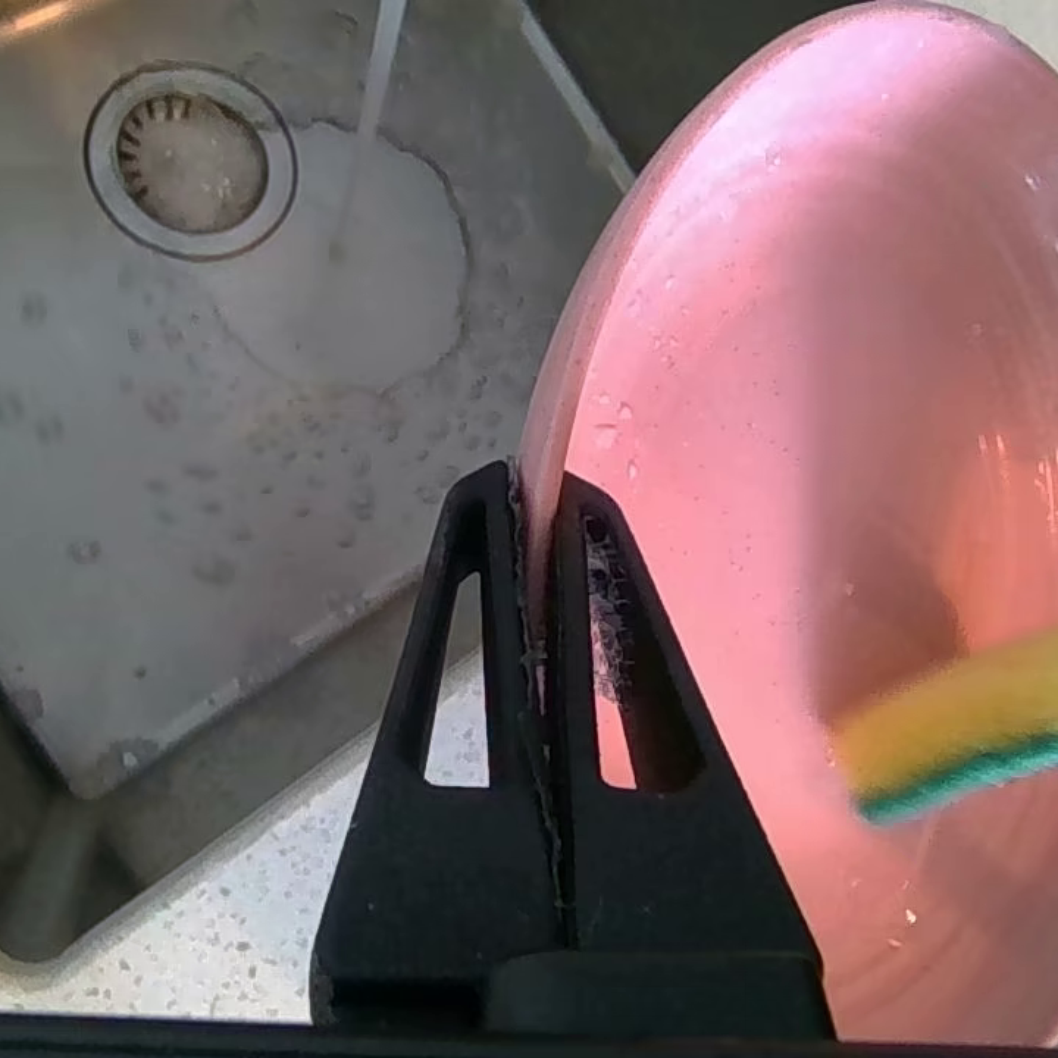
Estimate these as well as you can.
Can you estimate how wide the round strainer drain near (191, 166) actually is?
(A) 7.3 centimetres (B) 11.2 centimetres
B
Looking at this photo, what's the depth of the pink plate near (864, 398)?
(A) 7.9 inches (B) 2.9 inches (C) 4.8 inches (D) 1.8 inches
A
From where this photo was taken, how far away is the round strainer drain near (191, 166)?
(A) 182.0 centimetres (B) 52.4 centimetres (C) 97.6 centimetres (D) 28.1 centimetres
B
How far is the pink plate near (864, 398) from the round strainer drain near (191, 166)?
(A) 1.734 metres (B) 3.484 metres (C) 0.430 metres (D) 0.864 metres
C
